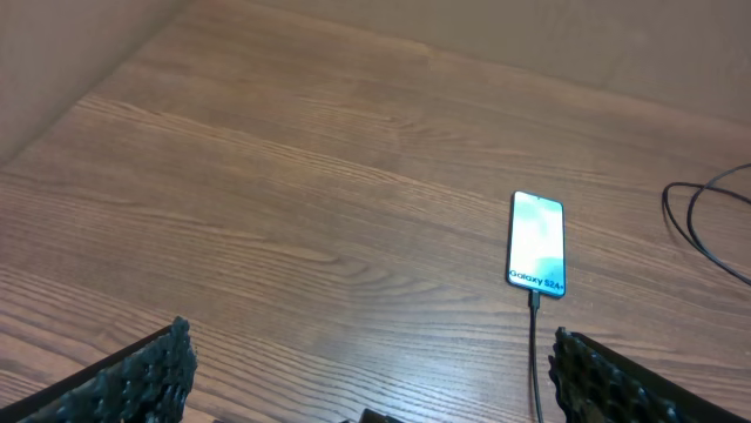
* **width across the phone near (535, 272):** 7.8 centimeters
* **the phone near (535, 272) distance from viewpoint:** 49.7 centimeters
